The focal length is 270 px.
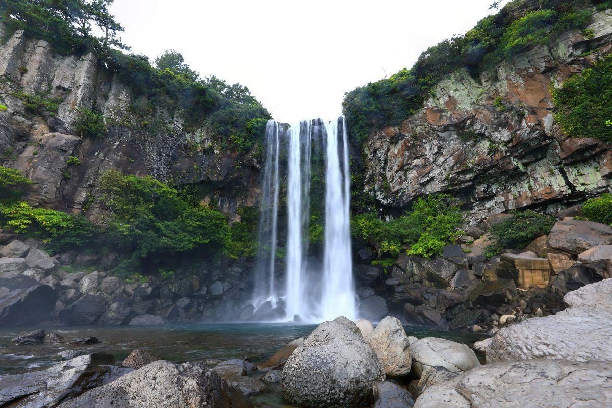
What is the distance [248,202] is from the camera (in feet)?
77.5

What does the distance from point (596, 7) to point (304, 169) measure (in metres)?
20.9

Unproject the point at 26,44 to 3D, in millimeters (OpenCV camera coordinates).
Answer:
(-21630, -12363, 20875)

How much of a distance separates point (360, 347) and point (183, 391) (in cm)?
259

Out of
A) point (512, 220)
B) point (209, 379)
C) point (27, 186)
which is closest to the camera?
point (209, 379)

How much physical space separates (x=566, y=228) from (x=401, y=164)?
10999 mm

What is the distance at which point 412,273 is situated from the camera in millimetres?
15672

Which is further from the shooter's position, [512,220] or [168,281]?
[168,281]

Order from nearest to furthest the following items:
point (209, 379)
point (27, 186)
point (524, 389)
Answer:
point (524, 389) → point (209, 379) → point (27, 186)

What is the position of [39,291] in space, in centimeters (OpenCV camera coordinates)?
(-1304, 427, 1319)

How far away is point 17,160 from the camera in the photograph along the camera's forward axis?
17250mm

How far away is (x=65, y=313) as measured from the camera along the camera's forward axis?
14023 mm

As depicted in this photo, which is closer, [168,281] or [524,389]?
[524,389]

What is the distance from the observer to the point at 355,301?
18047 millimetres

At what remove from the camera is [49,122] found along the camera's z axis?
1933 cm

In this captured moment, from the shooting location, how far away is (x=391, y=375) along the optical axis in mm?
4875

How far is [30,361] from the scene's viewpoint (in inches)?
251

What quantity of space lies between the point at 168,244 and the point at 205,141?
1122 centimetres

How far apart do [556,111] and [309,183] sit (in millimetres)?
16671

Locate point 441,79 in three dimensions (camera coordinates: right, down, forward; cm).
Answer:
(1054, -967, 2094)

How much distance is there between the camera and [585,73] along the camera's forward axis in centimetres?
1527

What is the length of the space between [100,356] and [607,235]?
1736 centimetres

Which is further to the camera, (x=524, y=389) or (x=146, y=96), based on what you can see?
(x=146, y=96)
